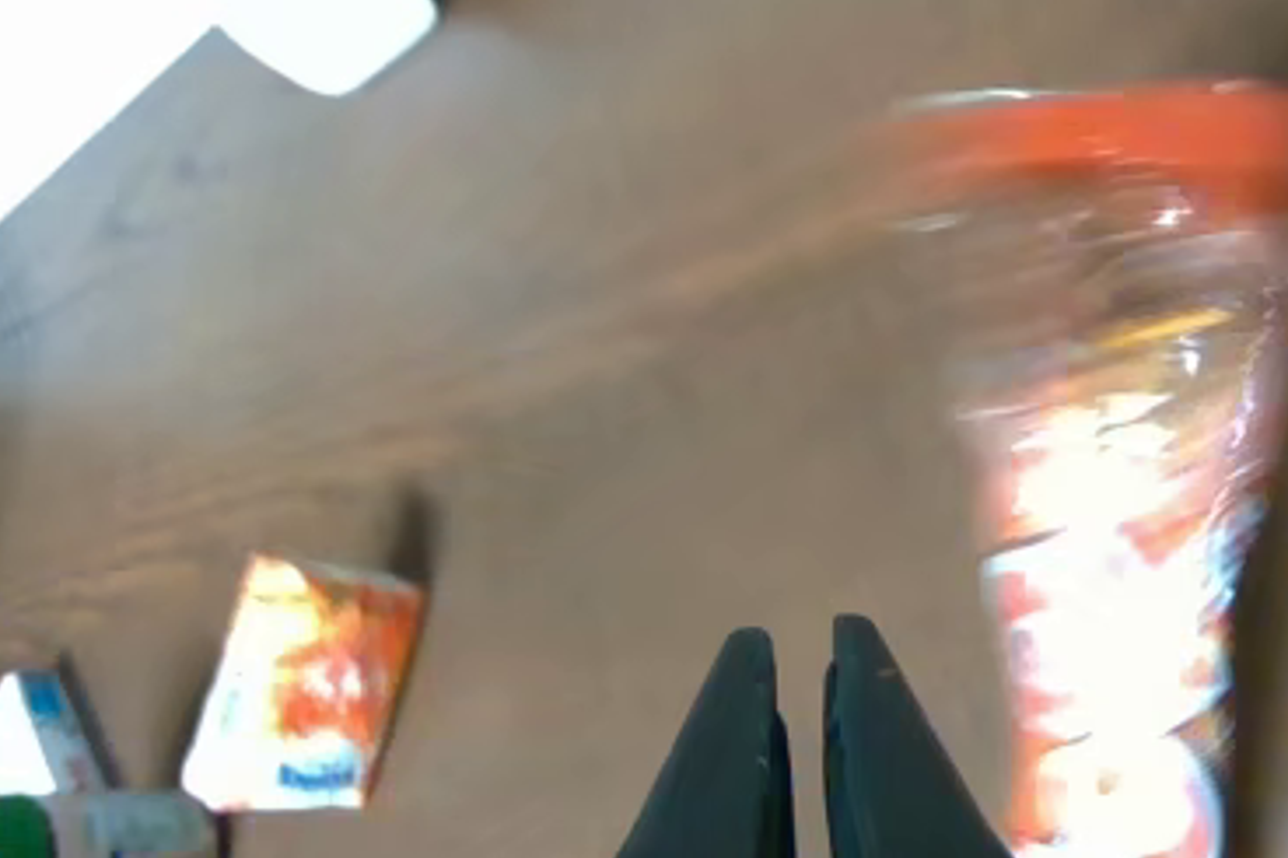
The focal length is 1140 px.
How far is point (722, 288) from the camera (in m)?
0.348
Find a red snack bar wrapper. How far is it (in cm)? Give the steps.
Location: (292, 726)
Edge pixels: (268, 808), (339, 569)
Apparent size = sqrt((339 - 268)^2 + (808 - 569)^2) = 249 px
Actual size ≈ 7.5 cm
Depth = focal length * actual size / apparent size = 1140 * 7.5 / 249 = 34.3 cm
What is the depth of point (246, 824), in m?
0.411
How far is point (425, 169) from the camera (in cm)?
46.9
